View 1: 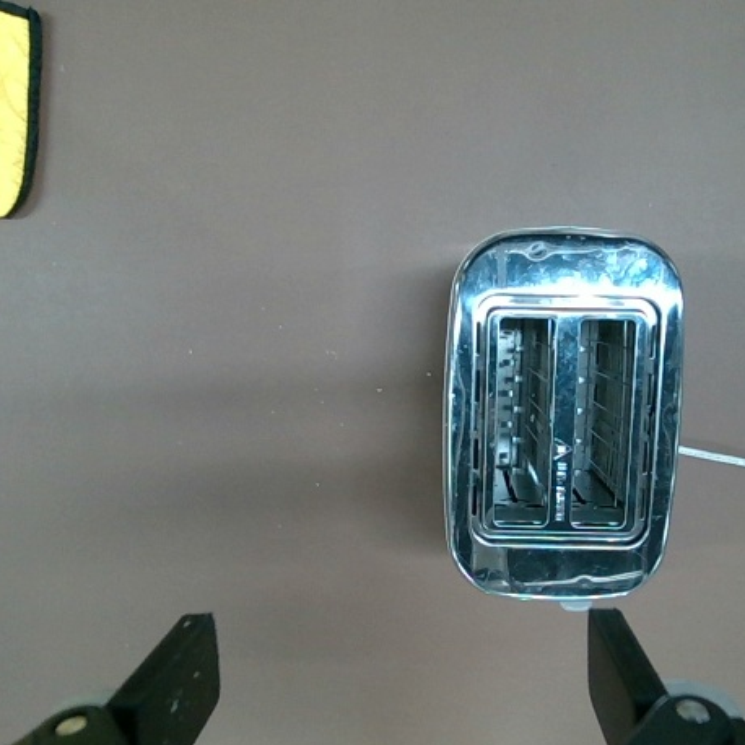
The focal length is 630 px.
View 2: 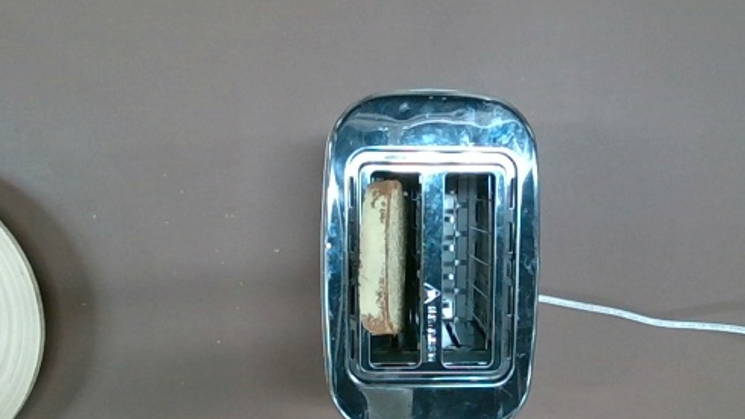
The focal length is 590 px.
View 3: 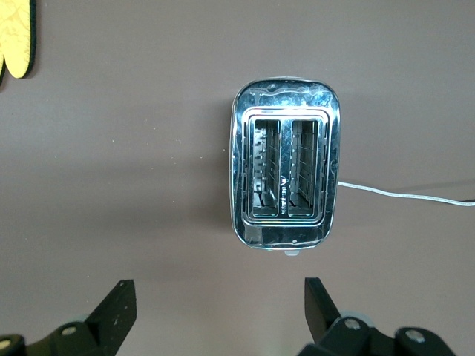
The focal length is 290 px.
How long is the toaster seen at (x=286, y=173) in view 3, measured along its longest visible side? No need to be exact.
25 centimeters

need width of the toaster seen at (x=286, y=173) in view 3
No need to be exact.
15 centimeters

